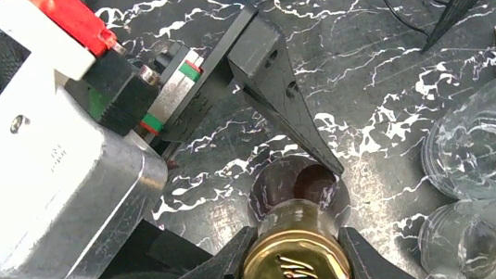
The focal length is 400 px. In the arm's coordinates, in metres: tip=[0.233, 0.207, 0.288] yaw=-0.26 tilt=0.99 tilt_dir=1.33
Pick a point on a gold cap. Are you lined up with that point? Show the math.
Gold cap: at (296, 276)
Going straight down, the gripper lands at: (298, 232)
Gap right in the picture ≈ 0.001 m
Gap up in the picture ≈ -0.011 m
Picture right, in the arm's axes = (cos(yaw), sin(yaw)) = (cos(-0.26), sin(-0.26)) = (0.966, -0.257)
Picture up, in the arm's axes = (-sin(yaw), cos(yaw)) = (0.257, 0.966)
Move = gap right · picture right + gap up · picture up = 0.001 · (0.966, -0.257) + (-0.011) · (0.257, 0.966) = (-0.002, -0.011) m
New position = tip + move = (0.233, 0.207) + (-0.002, -0.011) = (0.231, 0.196) m
Length of the move = √((-0.002)² + (-0.011)²) = 0.011 m
Lined up (within 0.02 m)? 0.011 < 0.02, so yes
